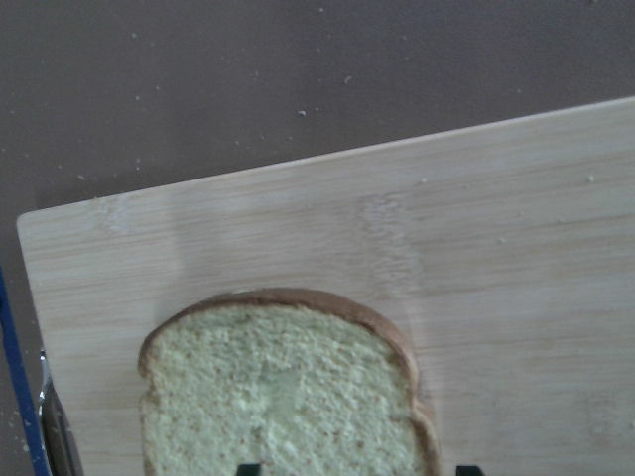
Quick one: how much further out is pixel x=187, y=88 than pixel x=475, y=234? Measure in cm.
Around 3.6 centimetres deeper.
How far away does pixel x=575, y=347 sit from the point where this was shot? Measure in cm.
About 15.3 centimetres.
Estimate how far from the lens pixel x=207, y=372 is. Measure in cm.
Roughly 17.1 centimetres.
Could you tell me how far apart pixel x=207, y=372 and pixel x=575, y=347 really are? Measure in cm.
The distance is about 12.9 centimetres.
